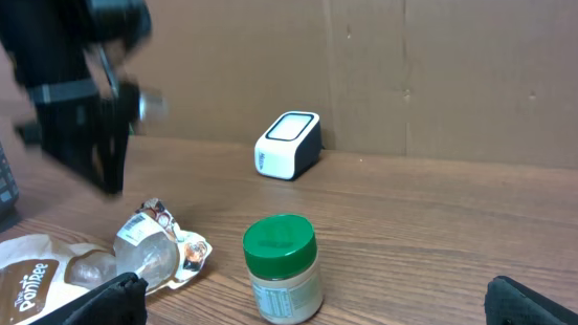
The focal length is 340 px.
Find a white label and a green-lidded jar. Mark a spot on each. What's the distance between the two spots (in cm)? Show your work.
White label: at (141, 226), depth: about 40.8 cm
Green-lidded jar: at (279, 238), depth: about 30.5 cm
Offset across the image: about 18.0 cm
Depth offset = 40.8 - 30.5 = 10.3 cm
Straight-line distance = sqrt(offset across the image^2 + depth offset^2) = sqrt(18.0^2 + 10.3^2) = 20.7 cm
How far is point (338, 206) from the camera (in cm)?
50.6
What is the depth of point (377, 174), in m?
0.588
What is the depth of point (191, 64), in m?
0.802
